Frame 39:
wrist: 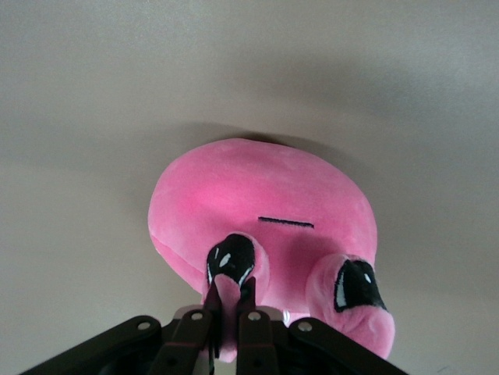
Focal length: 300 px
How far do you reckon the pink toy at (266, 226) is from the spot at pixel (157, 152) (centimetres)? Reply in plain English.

roughly 16.9 centimetres

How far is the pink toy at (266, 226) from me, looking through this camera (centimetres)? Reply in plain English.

Roughly 18.3 centimetres from the viewpoint.

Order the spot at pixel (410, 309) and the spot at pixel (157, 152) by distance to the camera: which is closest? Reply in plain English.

Pretty sure it's the spot at pixel (157, 152).

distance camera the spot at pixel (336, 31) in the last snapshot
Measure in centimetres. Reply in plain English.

Somewhere near 25.5 centimetres.

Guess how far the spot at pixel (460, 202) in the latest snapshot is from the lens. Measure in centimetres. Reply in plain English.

Looks like 32.8 centimetres.

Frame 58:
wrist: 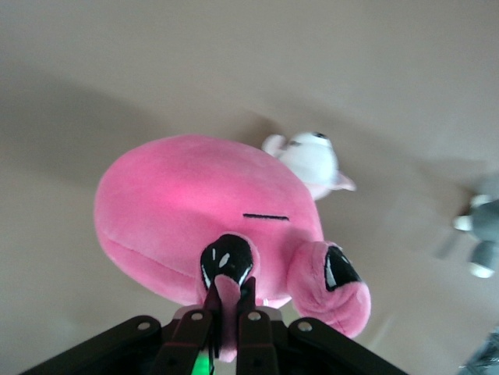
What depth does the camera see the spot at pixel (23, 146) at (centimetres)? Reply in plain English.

Roughly 48.4 centimetres.

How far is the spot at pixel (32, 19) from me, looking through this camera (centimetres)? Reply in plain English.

Depth: 42.6 centimetres.

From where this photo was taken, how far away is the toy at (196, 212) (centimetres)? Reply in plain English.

The camera is 18.0 centimetres from the toy at (196, 212).

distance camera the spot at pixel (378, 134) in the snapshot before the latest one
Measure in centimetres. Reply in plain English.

Its depth is about 29.5 centimetres.

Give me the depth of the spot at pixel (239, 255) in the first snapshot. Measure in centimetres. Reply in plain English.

It's about 15.1 centimetres away.

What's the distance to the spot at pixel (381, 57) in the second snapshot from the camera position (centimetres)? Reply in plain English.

Maybe 58.8 centimetres.

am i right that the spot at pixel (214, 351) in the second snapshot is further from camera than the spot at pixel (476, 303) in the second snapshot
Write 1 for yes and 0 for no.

0

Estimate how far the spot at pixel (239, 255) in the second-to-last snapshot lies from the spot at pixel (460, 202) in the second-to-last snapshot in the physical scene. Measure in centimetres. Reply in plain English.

approx 29.4 centimetres

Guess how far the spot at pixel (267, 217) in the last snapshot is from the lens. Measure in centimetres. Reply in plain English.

The depth is 18.3 centimetres.

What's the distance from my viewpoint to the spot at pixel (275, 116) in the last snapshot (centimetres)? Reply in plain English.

I'd say 57.7 centimetres.

